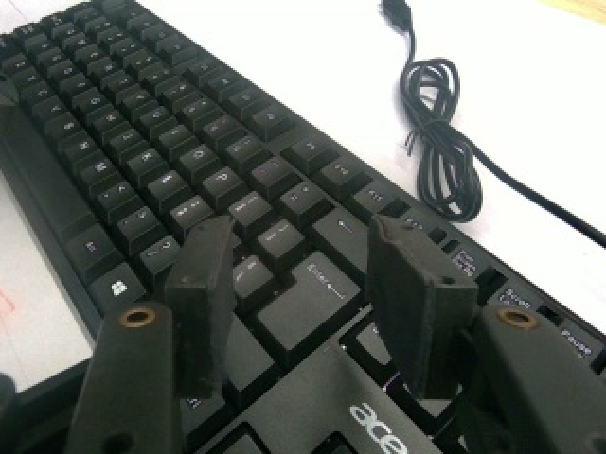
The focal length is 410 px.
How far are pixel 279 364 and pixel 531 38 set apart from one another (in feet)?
0.912

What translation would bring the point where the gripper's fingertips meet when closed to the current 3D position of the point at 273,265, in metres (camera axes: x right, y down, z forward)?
(-0.009, 0.008, 0.035)

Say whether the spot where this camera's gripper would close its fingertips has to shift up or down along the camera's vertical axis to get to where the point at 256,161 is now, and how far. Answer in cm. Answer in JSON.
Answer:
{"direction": "up", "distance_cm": 3.5}

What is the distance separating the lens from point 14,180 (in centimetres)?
17.8

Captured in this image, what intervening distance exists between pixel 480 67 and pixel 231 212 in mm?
196

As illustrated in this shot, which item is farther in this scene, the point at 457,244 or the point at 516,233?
the point at 516,233

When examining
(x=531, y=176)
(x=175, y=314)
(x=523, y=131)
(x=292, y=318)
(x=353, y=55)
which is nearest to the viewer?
(x=175, y=314)

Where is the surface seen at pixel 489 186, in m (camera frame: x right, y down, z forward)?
(0.086, -0.019, 0.201)

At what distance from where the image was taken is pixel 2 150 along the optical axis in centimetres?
18.9

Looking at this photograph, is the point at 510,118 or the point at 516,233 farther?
the point at 510,118

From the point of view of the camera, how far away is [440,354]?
7.6cm

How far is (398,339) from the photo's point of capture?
0.283ft

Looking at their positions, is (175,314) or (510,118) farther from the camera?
(510,118)

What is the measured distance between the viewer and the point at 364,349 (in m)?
0.130

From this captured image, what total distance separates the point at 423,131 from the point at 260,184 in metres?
0.093

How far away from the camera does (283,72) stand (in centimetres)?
25.6

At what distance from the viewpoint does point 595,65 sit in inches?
10.54

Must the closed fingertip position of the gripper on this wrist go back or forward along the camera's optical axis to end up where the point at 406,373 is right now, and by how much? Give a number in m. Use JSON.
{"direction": "back", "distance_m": 0.029}

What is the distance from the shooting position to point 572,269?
17.5 centimetres

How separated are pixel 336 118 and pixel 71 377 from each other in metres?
0.196

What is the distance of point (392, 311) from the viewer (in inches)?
3.49

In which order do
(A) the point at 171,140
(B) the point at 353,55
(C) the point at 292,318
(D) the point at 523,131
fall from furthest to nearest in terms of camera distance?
1. (B) the point at 353,55
2. (D) the point at 523,131
3. (A) the point at 171,140
4. (C) the point at 292,318

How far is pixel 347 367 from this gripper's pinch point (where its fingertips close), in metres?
0.044

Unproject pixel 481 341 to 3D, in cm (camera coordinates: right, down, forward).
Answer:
(2.9, 1.9, 7.0)

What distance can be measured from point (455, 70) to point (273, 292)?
0.561 ft

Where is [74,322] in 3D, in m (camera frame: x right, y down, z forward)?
(-0.089, 0.037, 0.153)

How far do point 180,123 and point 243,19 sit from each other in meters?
0.137
